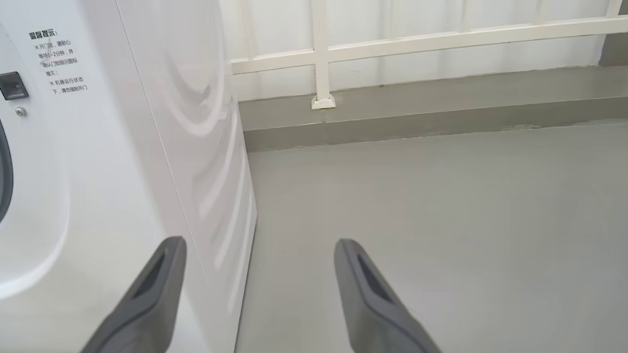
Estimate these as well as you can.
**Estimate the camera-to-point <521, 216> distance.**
Its depth is about 0.729 meters.

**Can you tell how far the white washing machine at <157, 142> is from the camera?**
0.322 meters or so.

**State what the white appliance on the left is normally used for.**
Washing clothes.

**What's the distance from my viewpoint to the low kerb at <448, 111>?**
1.013 meters or so.

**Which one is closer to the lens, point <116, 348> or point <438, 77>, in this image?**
The closer one is point <116, 348>.

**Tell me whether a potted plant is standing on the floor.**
No, there is no potted plant on the floor.

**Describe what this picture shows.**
Two grey gripper fingers are in front of a white washing machine on a plain grey floor, with a low grey kerb and a white railing behind.

